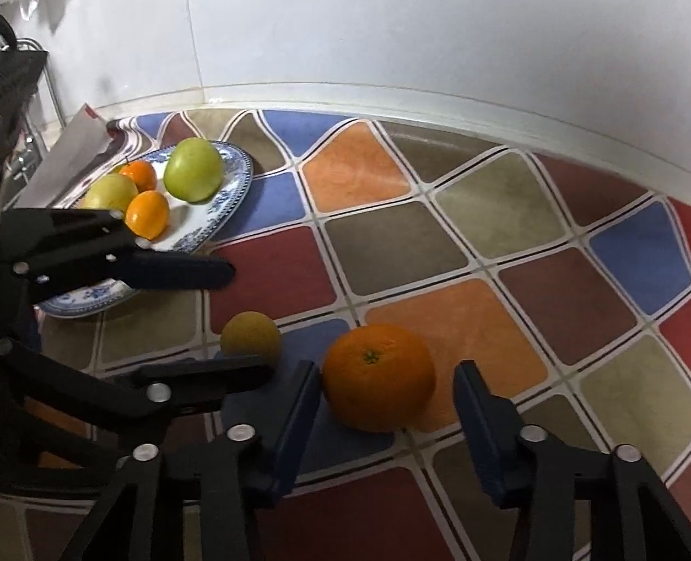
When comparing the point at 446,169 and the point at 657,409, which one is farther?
the point at 446,169

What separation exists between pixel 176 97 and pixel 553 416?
44.6 cm

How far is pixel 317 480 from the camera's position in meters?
0.11

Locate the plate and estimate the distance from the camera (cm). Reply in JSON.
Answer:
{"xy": [236, 190], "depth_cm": 23.0}

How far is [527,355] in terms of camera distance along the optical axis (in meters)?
0.14

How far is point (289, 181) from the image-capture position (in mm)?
253

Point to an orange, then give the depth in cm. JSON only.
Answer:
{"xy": [379, 376], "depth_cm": 10.8}

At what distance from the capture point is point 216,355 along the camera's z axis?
155 mm

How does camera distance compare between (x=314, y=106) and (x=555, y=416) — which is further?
(x=314, y=106)

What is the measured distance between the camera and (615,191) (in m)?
0.17

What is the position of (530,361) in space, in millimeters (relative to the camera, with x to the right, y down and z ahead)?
(84, 38, 137)

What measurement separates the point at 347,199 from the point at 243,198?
74mm

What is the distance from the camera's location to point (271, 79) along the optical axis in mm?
264

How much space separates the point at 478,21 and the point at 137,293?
27.0 centimetres

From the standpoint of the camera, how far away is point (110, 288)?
0.585 feet

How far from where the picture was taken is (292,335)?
0.16m

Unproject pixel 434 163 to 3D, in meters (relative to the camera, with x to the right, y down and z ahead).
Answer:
(0.059, -0.079, 0.215)

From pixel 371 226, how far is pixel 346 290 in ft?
0.18

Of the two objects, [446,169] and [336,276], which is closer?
[336,276]
